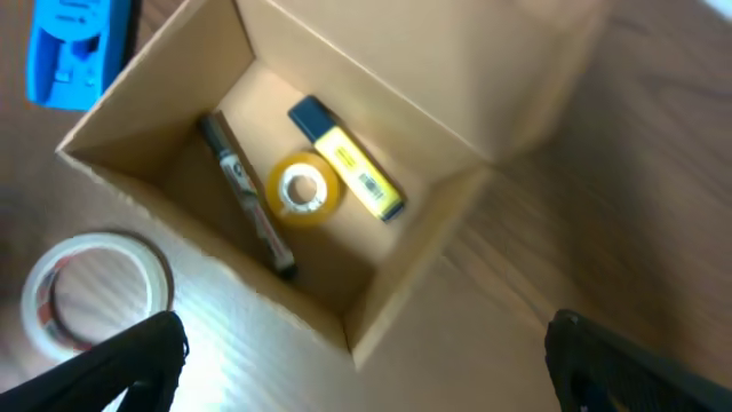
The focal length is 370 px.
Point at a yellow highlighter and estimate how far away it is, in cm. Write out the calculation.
Position in the image: (348, 166)
Edge pixels: (297, 103), (396, 214)
Size in the image = √((396 - 297)² + (214 - 103)²) = 149 px
True size ≈ 11.5 cm
Distance from the camera = focal length × true size / size in the image = 370 × 11.5 / 149 = 28.6 cm
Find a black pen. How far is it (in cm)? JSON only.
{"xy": [247, 196], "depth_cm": 28.2}
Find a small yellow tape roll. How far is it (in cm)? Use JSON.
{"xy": [304, 188], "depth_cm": 29.7}
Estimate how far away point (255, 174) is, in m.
0.296
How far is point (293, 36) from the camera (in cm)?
22.4
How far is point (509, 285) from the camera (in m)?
0.307
